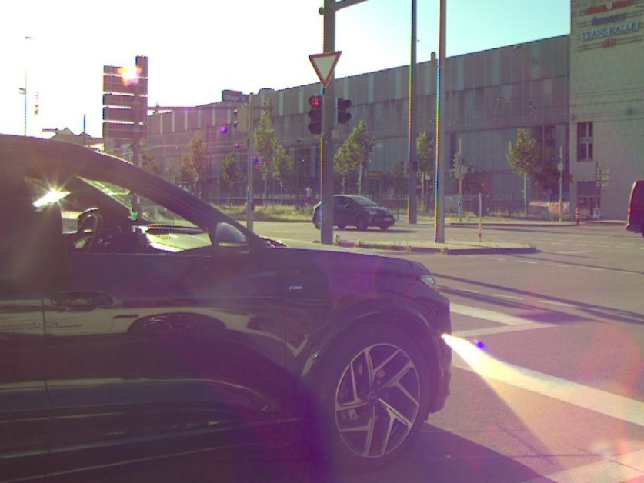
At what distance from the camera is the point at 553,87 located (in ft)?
248

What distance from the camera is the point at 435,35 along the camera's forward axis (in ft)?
64.3

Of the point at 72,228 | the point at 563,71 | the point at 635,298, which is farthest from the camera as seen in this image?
the point at 563,71

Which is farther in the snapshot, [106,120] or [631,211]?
[106,120]

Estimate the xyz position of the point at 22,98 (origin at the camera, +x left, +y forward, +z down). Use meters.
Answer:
(16.99, 41.77, -7.76)

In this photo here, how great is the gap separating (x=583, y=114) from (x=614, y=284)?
66.2 meters

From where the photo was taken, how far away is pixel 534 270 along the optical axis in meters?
13.1

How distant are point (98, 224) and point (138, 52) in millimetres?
29577

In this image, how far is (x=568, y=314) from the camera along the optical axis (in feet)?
28.7

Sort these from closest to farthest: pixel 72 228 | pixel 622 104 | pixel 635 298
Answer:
pixel 72 228
pixel 635 298
pixel 622 104

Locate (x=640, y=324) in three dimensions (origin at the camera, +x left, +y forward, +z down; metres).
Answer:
(-3.37, 8.30, 0.84)

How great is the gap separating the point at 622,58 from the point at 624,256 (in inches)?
2346

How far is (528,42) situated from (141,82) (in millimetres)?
55386

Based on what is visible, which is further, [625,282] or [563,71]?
[563,71]

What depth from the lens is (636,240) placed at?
21872 millimetres

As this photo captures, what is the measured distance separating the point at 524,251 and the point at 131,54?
2154 centimetres

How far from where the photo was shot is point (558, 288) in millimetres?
10944

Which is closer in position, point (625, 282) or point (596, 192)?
point (625, 282)

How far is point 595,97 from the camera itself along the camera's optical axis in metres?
71.9

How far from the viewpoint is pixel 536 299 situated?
9.84 metres

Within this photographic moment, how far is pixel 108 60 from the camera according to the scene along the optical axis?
31868 mm

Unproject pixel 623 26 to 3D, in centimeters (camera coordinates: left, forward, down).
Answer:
(-2750, 6935, -1896)

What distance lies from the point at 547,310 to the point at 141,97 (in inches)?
1054
